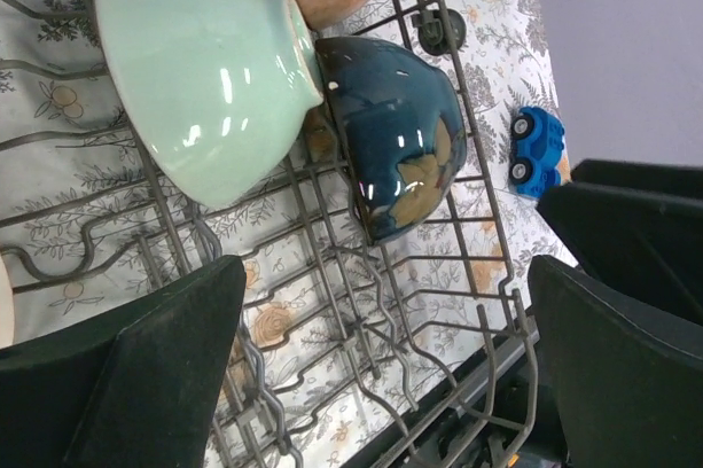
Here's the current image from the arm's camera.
To keep clear of the blue toy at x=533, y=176, should the operator jog the gripper to the right or left, as seen in the camera image?
=> left
Annotating this image, I draw a line starting at the gripper and ending at the blue toy. Does it head left or right?
=> right
Which border of the image, right or left, is farther from the pale green bowl at x=205, y=38?
=> right
Would the test x > width / 2 evaluate to true for the pale green bowl at x=205, y=38?
=> no
